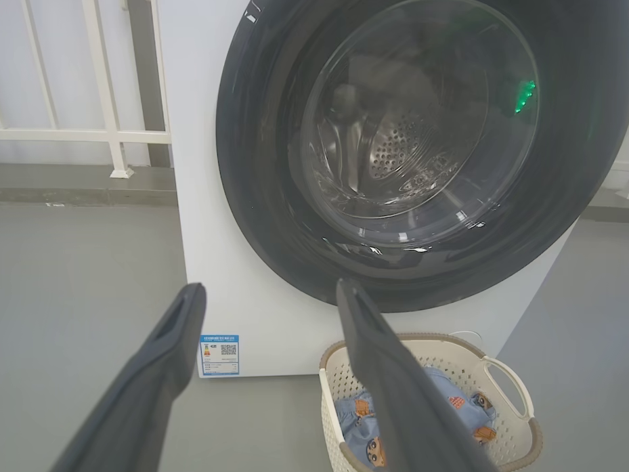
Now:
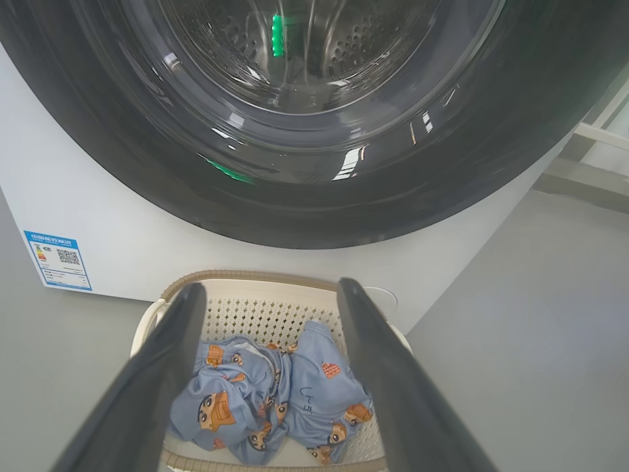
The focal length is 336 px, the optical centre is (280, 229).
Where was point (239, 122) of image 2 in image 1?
[362, 233]
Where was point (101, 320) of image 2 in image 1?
[251, 399]
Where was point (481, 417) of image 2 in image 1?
[573, 422]
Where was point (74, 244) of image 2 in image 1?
[236, 339]
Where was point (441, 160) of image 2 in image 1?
[509, 234]
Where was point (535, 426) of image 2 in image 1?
[617, 421]
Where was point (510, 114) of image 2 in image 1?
[549, 200]
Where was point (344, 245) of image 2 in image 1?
[449, 302]
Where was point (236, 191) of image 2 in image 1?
[373, 279]
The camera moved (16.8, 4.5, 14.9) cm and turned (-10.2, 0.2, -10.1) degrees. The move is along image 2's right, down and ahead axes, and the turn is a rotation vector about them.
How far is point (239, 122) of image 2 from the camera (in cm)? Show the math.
Match in image 1: (362, 233)
Lens distortion: small
Without the rotation = (362, 233) rotated by (10.2, -0.2, 10.1) degrees = (365, 187)
Shift in x = 365 − 239 = 126 px
Pixels from centre = 365 − 280 = 85 px
Depth = (focal length × move right − pixels from centre × move ahead) / shift = (336 × 16.8 − 85 × 14.9) / 126 = (5644.8 − 1266.5) / 126 = 4378.3 / 126 = 34.7 cm
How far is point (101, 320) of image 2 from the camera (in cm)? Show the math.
Match in image 1: (251, 399)
Lens distortion: small
Without the rotation = (251, 399) rotated by (10.2, -0.2, 10.1) degrees = (229, 323)
Shift in x = 229 − 101 = 128 px
Pixels from centre = 229 − 280 = -51 px
Depth = (focal length × move right − pixels from centre × move ahead) / shift = (336 × 16.8 − (-51) × 14.9) / 128 = (5644.8 − (-759.9)) / 128 = 6404.7 / 128 = 50.0 cm
